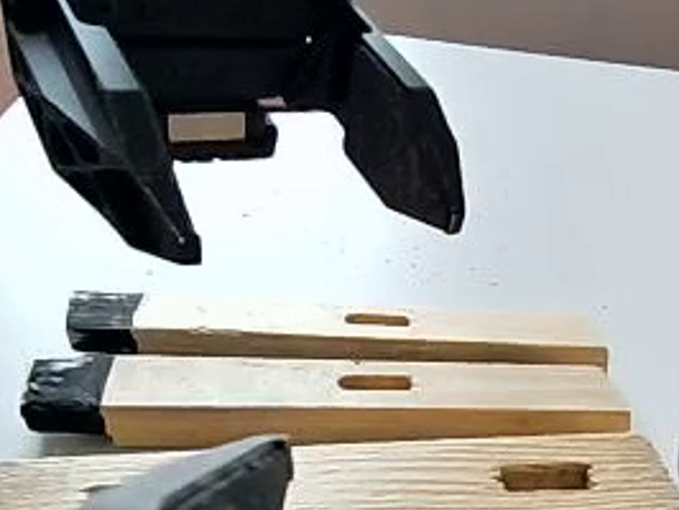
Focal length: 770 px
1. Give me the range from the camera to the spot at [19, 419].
0.301 m
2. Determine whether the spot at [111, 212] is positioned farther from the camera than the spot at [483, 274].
No
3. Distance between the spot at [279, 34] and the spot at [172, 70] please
0.032 m
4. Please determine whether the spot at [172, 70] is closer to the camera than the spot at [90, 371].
Yes
